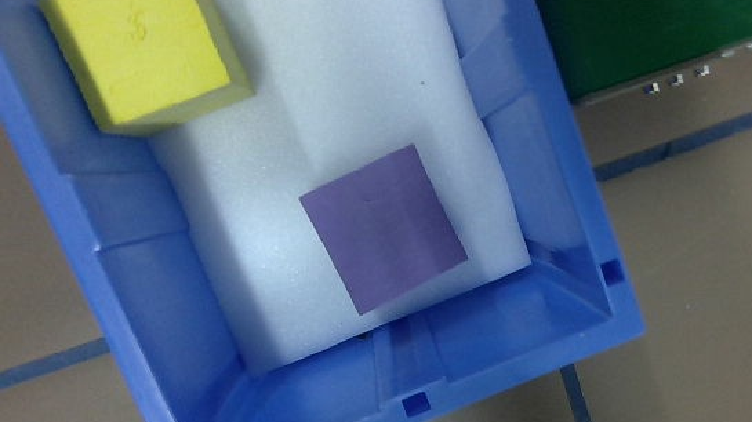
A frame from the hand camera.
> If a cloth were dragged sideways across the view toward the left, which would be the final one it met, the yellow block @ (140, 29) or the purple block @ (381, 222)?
the yellow block
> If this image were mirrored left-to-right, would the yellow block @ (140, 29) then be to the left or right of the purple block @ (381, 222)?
right
